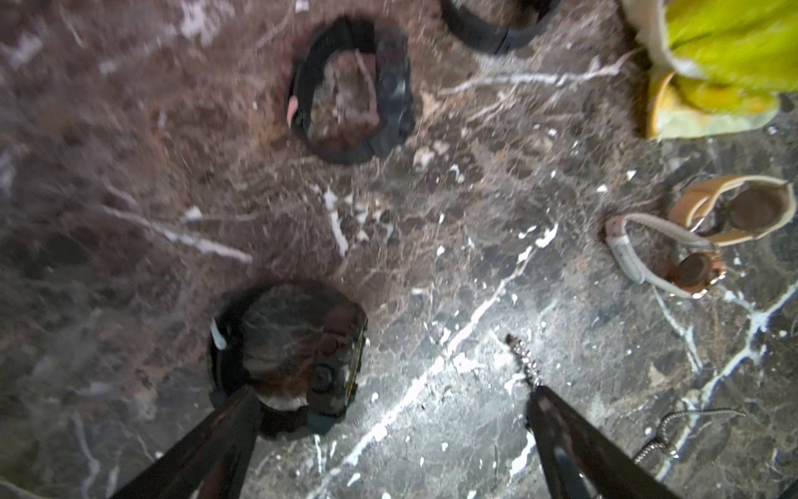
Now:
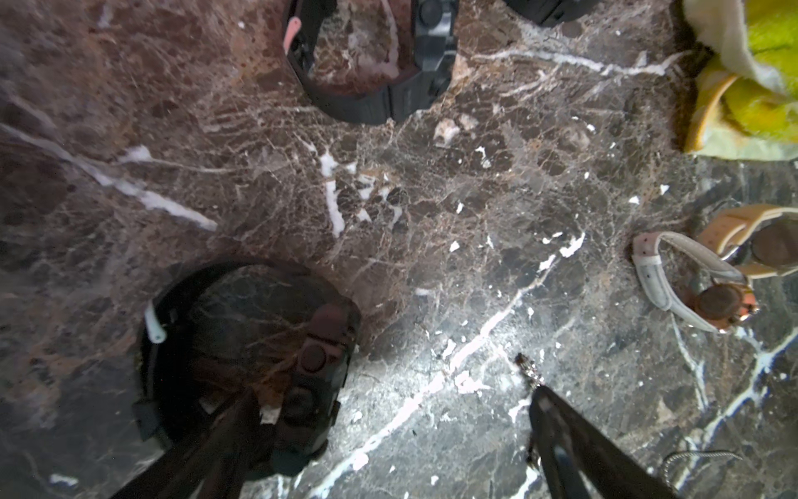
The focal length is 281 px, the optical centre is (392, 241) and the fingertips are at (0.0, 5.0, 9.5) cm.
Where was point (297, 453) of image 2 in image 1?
[326, 414]
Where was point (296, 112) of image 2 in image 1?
[302, 164]
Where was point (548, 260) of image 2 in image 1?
[525, 252]
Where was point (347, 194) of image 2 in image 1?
[347, 220]
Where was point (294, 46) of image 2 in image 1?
[294, 117]
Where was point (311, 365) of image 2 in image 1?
[327, 350]
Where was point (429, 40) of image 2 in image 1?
[390, 103]
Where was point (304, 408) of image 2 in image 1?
[325, 381]
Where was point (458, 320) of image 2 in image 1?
[450, 311]
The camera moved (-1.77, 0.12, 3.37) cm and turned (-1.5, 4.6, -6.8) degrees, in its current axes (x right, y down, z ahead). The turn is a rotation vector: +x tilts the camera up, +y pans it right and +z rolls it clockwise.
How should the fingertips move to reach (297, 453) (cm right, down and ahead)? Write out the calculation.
In image 1: (326, 414)
Lens distortion: small
Corrected for the turn = (326, 414) rotated by (1.5, -4.6, 6.8) degrees = (283, 398)
Disparity in y = 398 - 453 = -55 px
Pixels from centre = 398 - 241 = 157 px
Depth = (focal length × move down - pixels from centre × move ahead) / disparity = (281 × 0.12 - 157 × 3.37) / (-55) = (33.72 - 529.09) / (-55) = -495.37 / (-55) = 9.0 cm
Right of the camera ≈ -3.0 cm
Down from the camera ≈ 6.4 cm
From the fingertips = (right, down, depth) - fingertips = (-3.0, 6.4, 9.0) - (0.0, 5.0, 9.5) = (-3.0, 1.4, -0.5) cm
If I closed now, would that point be between the fingertips? maybe
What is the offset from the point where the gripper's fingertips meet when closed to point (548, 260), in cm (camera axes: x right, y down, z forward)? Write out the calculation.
In image 1: (525, 252)
Lens distortion: small
Corrected for the turn = (525, 252) rotated by (1.5, -4.6, 6.8) degrees = (497, 258)
Disparity in x = 497 - 548 = -51 px
Pixels from centre = 497 - 392 = 105 px
Depth = (focal length × move right - pixels from centre × move ahead) / disparity = (281 × (-1.77) - 105 × 3.37) / (-51) = (-497.37 - 353.85) / (-51) = -851.22 / (-51) = 16.7 cm
Right of the camera = (x - centre x) × depth / focal length = (548 - 392) × 16.7 / 281 = 9.3 cm
Down from the camera = (y - centre y) × depth / focal length = (260 - 241) × 16.7 / 281 = 1.1 cm
From the fingertips = (right, down, depth) - fingertips = (9.3, 1.1, 16.7) - (0.0, 5.0, 9.5) = (9.3, -3.9, 7.2) cm
If I closed now, would that point be between the fingertips? no
